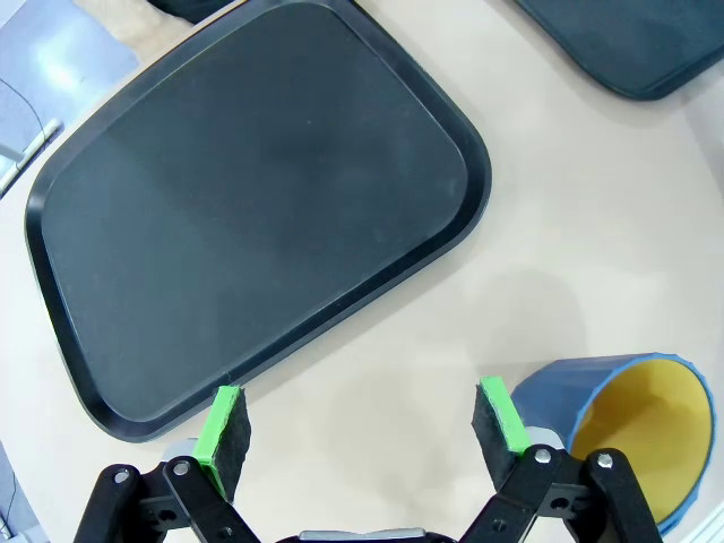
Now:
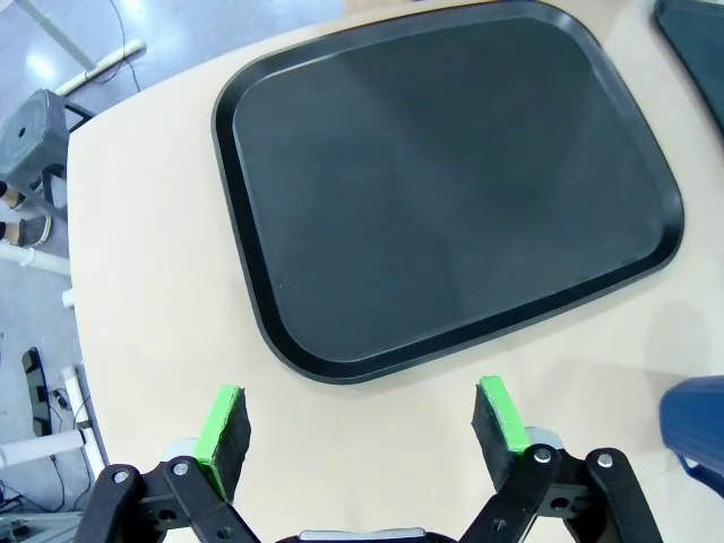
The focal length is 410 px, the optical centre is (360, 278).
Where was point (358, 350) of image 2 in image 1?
[155, 407]
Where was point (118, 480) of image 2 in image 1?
on the gripper
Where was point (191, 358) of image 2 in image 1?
[60, 433]
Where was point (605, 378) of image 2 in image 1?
[416, 389]
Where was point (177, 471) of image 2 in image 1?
on the gripper
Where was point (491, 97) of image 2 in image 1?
[231, 117]
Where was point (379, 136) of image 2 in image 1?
[136, 201]
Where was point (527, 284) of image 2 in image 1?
[288, 309]
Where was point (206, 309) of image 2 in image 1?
[57, 392]
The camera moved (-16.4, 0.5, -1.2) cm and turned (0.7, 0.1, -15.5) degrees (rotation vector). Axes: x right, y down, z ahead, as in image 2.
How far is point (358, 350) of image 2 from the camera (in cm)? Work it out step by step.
Match in image 1: (155, 407)
Lens distortion: too large to triangulate
Depth ≈ 26.6 cm
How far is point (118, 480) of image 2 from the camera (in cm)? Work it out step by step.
Match in image 1: it moves with the camera, so can't triangulate
Depth ≈ 8.3 cm
